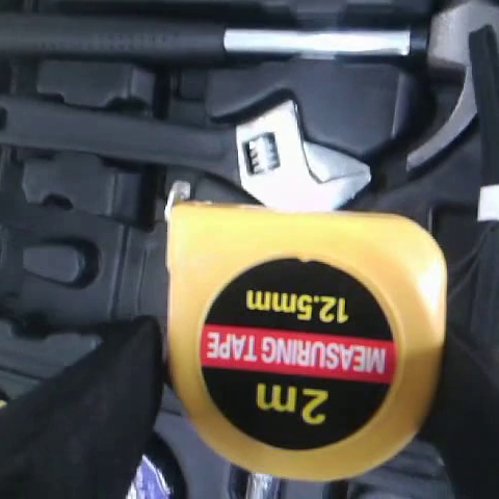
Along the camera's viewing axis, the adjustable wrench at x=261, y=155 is 223 millimetres out.
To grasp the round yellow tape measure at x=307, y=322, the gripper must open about 57 millimetres.
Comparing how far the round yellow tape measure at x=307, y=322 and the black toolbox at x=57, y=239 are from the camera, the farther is the black toolbox.
